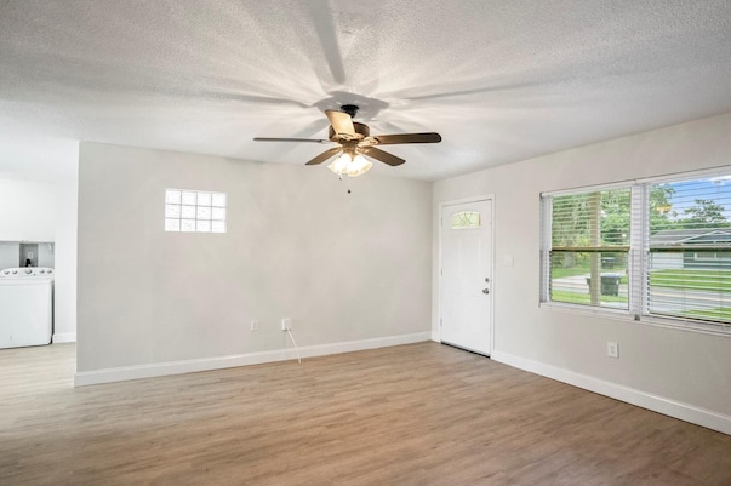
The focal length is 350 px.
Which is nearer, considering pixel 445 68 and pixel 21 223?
pixel 445 68

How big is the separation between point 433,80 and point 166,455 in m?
3.13

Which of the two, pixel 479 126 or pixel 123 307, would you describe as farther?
pixel 123 307

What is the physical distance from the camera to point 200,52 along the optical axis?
2034 millimetres

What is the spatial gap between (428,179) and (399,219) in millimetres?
821

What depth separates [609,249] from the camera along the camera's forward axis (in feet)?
11.8

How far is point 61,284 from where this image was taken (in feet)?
18.2

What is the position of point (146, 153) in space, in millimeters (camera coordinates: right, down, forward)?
(-2490, -1020, 4022)

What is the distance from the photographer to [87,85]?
244 cm

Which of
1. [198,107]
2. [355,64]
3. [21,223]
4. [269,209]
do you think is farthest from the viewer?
[21,223]

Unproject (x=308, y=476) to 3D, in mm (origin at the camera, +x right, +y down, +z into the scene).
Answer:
(-359, 1474, 2220)

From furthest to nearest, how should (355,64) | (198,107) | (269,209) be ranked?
1. (269,209)
2. (198,107)
3. (355,64)

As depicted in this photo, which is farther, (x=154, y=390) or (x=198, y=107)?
(x=154, y=390)

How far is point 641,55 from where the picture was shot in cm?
201

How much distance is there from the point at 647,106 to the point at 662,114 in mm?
293

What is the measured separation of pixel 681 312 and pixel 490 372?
1935 millimetres

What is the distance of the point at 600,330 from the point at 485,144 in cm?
224

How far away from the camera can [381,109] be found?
9.25 feet

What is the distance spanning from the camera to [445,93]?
8.28 ft

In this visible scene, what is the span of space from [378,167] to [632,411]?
382cm

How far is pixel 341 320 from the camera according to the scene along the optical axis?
5.01 metres

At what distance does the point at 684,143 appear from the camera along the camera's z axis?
3064 millimetres

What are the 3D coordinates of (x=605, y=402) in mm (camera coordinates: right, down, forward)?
(2284, 1521, 3338)
